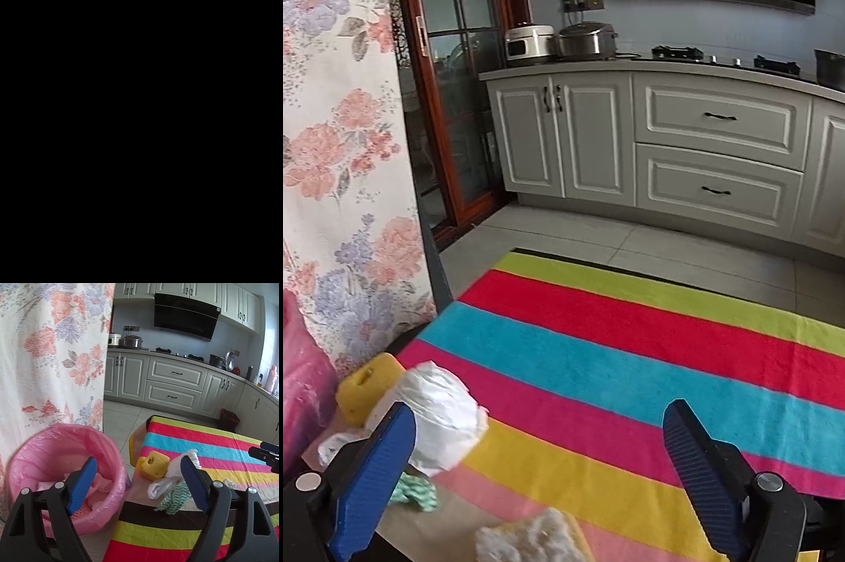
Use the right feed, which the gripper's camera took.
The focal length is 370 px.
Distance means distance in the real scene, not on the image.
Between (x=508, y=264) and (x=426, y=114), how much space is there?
5.131ft

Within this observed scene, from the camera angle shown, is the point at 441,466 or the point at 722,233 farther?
the point at 722,233

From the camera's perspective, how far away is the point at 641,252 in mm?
1598

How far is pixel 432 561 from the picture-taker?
178 millimetres

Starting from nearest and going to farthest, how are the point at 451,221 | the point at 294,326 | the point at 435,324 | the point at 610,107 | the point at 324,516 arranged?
1. the point at 324,516
2. the point at 294,326
3. the point at 435,324
4. the point at 610,107
5. the point at 451,221

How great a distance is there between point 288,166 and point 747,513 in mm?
572

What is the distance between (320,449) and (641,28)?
2155mm

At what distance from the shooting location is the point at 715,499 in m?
0.07

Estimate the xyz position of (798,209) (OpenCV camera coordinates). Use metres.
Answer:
(0.980, -0.317, 1.303)

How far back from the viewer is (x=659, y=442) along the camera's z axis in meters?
0.25

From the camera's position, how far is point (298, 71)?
35.3 cm

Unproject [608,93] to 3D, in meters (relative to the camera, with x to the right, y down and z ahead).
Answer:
(0.202, -0.816, 1.453)

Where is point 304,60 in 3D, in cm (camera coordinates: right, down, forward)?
(-35.6, -32.7, 35.4)

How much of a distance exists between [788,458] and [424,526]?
271 millimetres

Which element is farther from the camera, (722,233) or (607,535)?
(722,233)

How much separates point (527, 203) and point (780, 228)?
1.34 metres

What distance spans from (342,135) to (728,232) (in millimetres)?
1540

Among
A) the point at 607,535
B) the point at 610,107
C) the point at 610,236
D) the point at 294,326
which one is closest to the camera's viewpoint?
the point at 607,535

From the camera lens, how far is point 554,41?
1.65 metres

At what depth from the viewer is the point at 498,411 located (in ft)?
0.93

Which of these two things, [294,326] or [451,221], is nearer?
[294,326]

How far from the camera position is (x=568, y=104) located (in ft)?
5.15

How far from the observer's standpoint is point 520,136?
70.14 inches
